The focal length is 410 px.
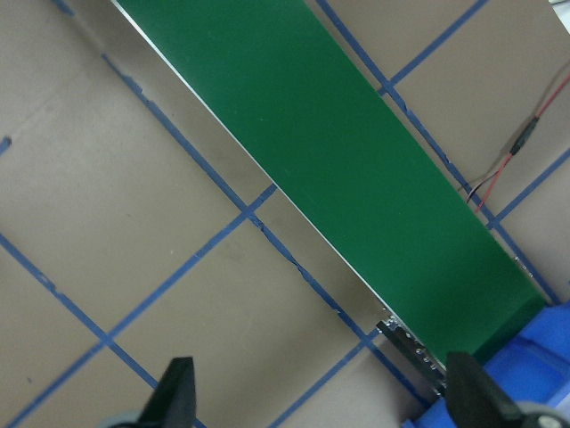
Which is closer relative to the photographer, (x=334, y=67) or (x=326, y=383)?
(x=334, y=67)

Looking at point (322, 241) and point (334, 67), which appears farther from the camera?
point (322, 241)

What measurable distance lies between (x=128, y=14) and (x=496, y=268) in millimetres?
487

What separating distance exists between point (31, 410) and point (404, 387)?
48.7 centimetres

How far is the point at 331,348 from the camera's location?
21.79 inches

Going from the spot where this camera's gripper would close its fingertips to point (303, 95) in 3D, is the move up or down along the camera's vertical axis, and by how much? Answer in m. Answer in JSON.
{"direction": "up", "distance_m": 0.183}

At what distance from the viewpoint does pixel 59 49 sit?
47.3 cm

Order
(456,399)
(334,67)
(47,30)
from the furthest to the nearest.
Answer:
(47,30)
(334,67)
(456,399)

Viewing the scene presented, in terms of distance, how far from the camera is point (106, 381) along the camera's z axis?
524 millimetres

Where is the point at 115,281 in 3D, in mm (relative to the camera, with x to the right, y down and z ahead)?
(-212, 83, 511)

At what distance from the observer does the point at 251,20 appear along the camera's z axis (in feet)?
1.395

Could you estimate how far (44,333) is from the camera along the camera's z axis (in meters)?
0.508

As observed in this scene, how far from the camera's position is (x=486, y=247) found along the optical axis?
1.583ft

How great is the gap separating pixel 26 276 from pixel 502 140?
2.053 feet

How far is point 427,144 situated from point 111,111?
0.393 m

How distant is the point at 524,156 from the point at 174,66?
1.499 feet

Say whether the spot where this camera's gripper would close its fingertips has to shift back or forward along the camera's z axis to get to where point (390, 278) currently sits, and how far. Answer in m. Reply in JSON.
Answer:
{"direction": "forward", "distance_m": 0.313}

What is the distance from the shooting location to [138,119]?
1.615 ft

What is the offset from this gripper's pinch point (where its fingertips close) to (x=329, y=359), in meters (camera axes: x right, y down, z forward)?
(0.045, 0.137, 0.395)

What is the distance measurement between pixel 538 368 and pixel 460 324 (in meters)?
0.101

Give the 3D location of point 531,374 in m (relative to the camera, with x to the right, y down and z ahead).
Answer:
(0.286, 0.188, 0.483)

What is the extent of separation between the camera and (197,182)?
0.509 m

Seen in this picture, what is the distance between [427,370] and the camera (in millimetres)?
503

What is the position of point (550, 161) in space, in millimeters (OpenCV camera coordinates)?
(357, -71, 558)

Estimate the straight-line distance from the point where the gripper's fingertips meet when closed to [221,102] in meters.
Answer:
0.329

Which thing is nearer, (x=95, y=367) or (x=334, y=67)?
(x=334, y=67)

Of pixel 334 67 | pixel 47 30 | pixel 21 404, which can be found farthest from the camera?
pixel 21 404
